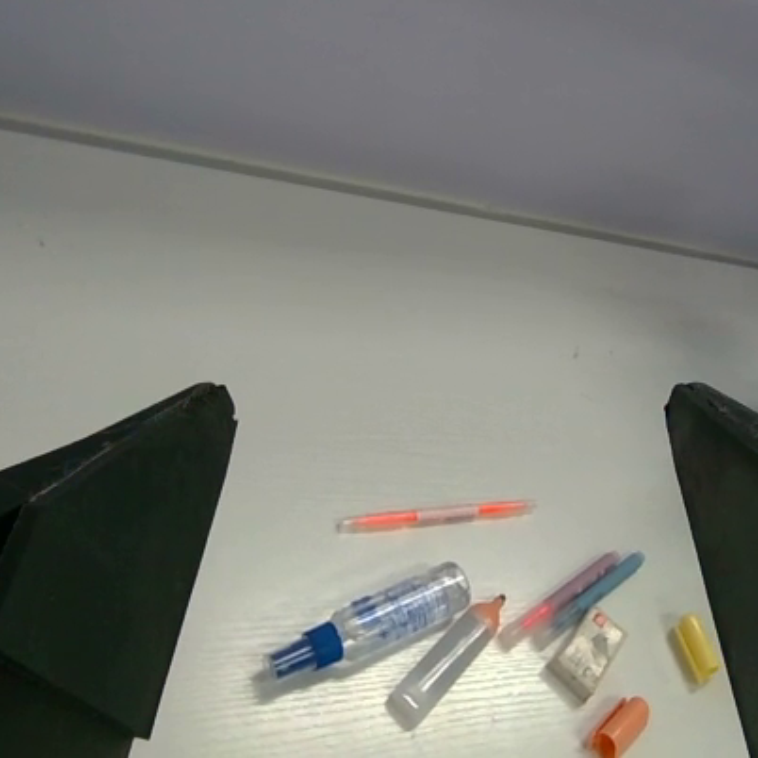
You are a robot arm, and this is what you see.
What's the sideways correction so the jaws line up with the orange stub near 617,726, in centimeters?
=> 9.2 centimeters to the right or so.
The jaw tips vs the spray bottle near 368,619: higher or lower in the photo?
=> In the photo, the jaw tips appear higher than the spray bottle near 368,619.
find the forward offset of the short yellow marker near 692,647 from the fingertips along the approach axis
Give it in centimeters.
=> Something like 6.0 centimeters.
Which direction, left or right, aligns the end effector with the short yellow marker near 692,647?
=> My answer: right.
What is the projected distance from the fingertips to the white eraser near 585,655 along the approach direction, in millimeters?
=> 47 millimeters from the fingertips.
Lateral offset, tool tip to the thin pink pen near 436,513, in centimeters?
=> Close to 2.2 centimeters to the left.
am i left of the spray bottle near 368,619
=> no
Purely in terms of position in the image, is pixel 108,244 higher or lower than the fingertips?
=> Pixel 108,244 is higher in the image.
